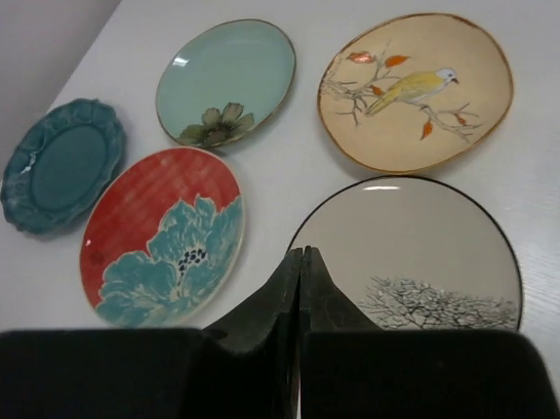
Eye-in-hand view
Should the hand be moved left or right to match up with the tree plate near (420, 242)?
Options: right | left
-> right
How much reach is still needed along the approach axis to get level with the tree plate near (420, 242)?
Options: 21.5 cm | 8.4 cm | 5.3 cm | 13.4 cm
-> 13.4 cm
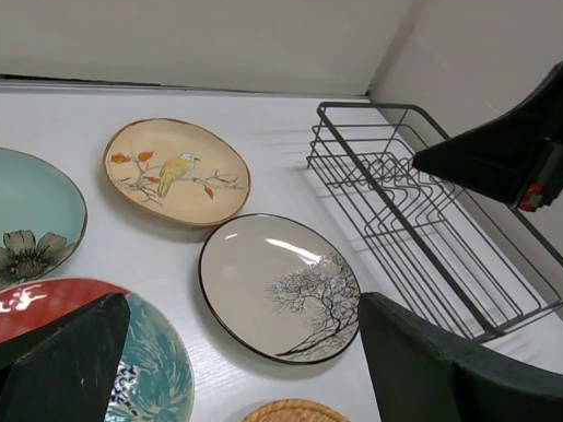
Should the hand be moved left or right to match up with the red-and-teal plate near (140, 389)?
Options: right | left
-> left
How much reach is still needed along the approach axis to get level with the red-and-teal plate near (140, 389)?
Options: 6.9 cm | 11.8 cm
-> 6.9 cm
